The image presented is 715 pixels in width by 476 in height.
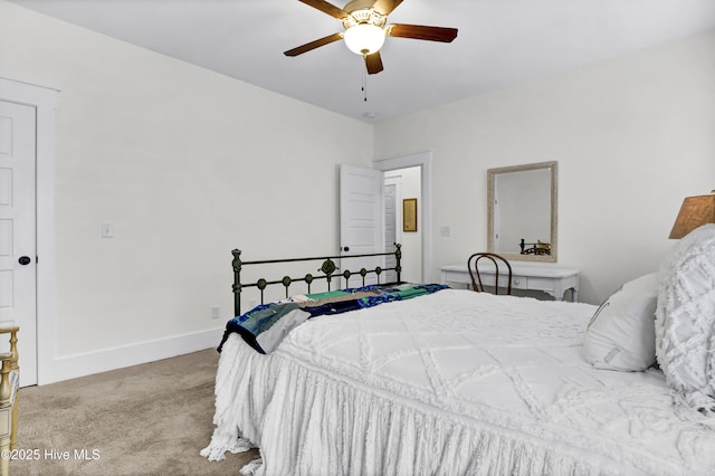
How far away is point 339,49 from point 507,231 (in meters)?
2.40

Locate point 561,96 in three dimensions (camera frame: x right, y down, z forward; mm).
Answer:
(1916, -1328, 3516)

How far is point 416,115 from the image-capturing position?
4613 millimetres

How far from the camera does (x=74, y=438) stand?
190 centimetres

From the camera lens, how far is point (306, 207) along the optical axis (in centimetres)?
438

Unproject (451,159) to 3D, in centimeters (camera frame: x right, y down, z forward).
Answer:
(109, -91, 431)

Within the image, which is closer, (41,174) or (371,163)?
(41,174)

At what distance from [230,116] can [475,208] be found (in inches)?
107

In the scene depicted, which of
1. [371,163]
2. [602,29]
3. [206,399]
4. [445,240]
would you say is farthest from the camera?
[371,163]

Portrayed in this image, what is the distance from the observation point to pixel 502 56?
10.5 feet

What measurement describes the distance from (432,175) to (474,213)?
2.31 ft

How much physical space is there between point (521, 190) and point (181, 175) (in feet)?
10.7

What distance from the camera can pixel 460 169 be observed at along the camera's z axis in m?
4.23

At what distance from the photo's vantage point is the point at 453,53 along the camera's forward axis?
10.3 feet

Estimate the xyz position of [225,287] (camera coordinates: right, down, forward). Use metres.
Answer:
(-1.29, 0.48, 3.64)

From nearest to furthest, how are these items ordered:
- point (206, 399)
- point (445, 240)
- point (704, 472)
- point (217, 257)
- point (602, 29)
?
point (704, 472) → point (206, 399) → point (602, 29) → point (217, 257) → point (445, 240)

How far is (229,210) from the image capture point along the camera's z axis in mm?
3674

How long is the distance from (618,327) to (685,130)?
280cm

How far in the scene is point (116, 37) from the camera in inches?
116

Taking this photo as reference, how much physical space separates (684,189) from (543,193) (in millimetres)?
1044

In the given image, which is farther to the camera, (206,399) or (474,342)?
(206,399)

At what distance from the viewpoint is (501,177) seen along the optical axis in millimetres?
3936

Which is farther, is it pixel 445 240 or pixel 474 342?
pixel 445 240
